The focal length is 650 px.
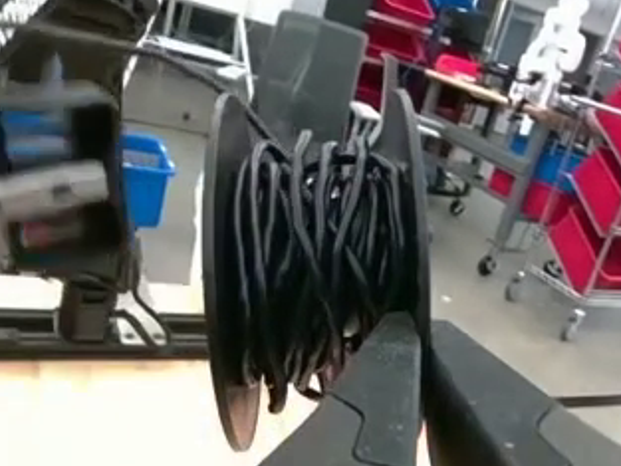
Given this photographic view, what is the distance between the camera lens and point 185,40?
4.941 metres

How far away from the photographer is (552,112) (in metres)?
3.338

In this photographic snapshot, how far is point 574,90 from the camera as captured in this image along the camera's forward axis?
3.346 metres

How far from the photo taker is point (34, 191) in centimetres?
20.4

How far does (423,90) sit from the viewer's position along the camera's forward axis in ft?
14.445

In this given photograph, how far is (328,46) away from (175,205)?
1.079 metres

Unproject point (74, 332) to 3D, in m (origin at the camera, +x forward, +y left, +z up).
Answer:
(0.688, 0.243, -0.103)

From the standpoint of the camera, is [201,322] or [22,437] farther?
[201,322]

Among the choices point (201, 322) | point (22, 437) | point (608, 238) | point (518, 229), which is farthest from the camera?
point (518, 229)

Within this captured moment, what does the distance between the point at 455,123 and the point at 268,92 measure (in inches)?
57.36

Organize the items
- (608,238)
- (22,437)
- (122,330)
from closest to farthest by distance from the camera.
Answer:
(22,437) < (122,330) < (608,238)

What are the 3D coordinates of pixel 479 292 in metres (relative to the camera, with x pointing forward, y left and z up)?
(3.361, -0.902, -0.315)

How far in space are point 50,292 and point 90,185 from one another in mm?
640

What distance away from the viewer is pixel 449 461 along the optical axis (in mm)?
82

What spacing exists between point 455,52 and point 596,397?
292.4 cm

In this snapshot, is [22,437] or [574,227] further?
[574,227]

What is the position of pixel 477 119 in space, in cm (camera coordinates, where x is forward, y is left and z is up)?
(434.5, -115.2, 77.8)

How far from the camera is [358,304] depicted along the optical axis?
11.1 centimetres

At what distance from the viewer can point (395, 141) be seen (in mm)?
116

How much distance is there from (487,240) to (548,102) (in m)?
1.163

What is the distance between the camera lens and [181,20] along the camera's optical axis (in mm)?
4873

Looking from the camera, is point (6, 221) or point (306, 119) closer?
point (6, 221)

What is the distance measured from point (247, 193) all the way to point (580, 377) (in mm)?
2926
